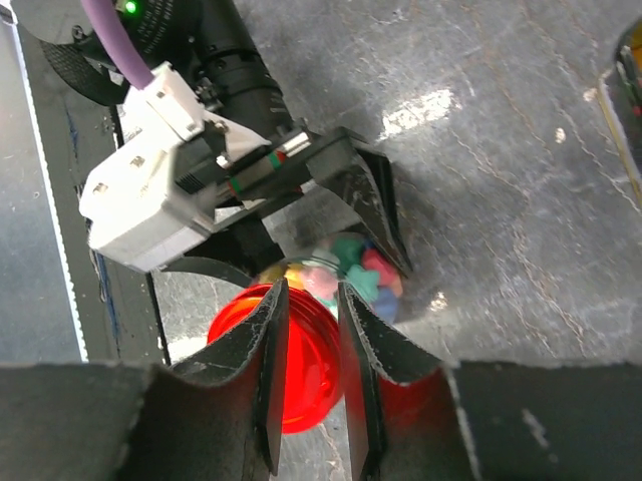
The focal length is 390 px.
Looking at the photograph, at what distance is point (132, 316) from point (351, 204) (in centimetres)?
29.3

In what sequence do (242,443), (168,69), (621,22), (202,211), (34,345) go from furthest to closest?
(34,345), (621,22), (202,211), (168,69), (242,443)

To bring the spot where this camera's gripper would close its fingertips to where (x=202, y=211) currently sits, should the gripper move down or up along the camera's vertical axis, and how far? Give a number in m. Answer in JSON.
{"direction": "up", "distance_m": 0.031}

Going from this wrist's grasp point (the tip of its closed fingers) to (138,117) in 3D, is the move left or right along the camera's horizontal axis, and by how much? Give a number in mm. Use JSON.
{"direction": "left", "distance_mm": 52}

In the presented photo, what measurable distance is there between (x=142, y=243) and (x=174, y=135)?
0.137ft

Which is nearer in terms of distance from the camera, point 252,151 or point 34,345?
point 252,151

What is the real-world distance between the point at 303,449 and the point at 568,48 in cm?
33.0

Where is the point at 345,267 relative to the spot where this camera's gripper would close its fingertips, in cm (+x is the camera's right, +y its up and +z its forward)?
(1.7, 0.6, 8.1)

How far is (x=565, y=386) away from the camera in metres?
0.033

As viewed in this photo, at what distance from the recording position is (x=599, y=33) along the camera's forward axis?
21.3 centimetres

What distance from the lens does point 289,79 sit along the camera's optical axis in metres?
0.299

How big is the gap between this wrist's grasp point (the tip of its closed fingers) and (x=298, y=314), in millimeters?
10

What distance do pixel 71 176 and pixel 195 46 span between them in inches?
12.03

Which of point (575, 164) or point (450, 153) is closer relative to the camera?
point (575, 164)

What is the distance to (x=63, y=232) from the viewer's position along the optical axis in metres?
0.432

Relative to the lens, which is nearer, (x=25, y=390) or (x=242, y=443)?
(x=25, y=390)

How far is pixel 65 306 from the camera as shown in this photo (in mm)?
438

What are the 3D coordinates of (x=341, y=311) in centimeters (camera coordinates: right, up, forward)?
(0.8, -2.4, 13.6)

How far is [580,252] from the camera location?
22.3 cm

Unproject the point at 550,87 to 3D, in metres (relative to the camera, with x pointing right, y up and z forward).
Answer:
(0.134, 0.089, 0.225)

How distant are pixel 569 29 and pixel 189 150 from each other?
22.4cm

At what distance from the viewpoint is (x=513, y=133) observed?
0.234 metres

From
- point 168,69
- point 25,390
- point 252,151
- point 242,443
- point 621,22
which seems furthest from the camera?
point 621,22

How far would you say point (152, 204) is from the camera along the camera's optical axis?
0.426 ft

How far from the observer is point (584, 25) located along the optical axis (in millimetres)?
216

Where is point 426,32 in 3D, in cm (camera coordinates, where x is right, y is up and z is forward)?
(7.0, 13.6, 25.3)

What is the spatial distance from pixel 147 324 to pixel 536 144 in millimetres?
361
